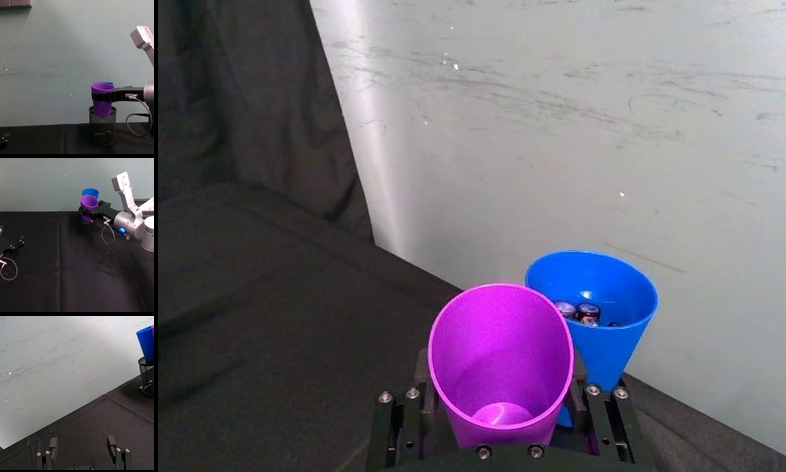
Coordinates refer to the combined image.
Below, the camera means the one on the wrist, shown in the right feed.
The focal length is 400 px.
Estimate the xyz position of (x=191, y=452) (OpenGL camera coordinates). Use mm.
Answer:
(-216, -167, -303)

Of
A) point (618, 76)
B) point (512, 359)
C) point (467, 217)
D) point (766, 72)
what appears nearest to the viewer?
point (512, 359)

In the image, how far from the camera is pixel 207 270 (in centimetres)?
49.5

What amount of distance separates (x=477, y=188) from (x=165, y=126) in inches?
20.99

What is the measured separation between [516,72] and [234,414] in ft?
1.82

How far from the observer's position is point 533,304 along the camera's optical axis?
159 millimetres

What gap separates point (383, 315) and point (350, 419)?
0.12 m

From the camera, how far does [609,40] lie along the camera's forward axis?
0.50 m

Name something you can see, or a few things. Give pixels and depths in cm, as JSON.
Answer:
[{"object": "purple cup", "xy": [501, 356], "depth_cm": 17.6}, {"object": "blue cup", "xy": [603, 305], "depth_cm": 23.5}]

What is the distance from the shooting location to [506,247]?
788mm

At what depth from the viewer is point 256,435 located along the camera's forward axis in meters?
0.31

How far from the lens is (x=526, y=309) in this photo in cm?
16.2

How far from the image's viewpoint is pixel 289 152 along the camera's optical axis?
77.3 cm

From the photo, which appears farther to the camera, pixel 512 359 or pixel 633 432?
pixel 512 359

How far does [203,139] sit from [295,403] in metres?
0.56

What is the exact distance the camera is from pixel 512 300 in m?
0.16

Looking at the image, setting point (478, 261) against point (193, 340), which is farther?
point (478, 261)

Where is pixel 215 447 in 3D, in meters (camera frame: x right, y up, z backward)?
(-0.200, -0.165, -0.306)
